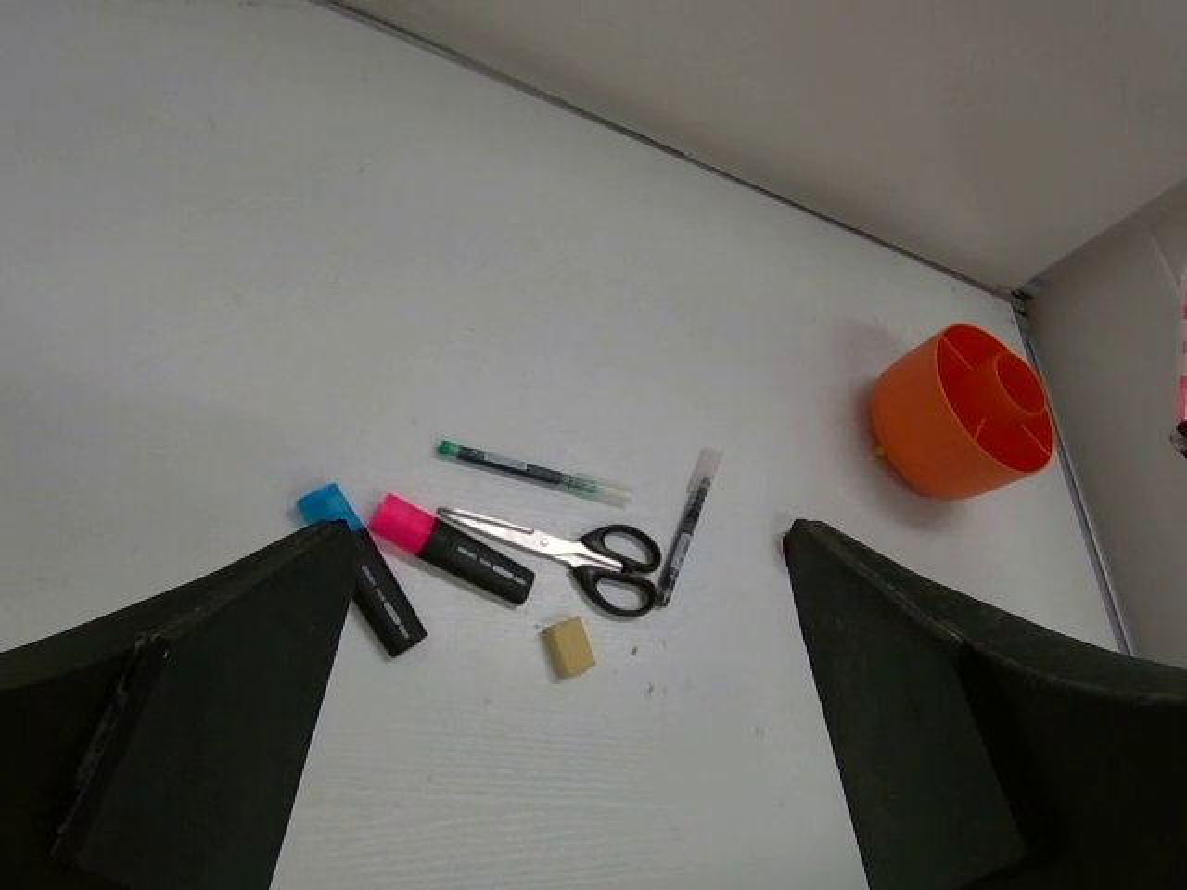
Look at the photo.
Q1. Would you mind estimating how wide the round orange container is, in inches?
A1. 5.7 in.

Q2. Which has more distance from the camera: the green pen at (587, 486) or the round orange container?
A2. The round orange container.

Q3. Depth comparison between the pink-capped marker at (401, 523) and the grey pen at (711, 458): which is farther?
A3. The grey pen.

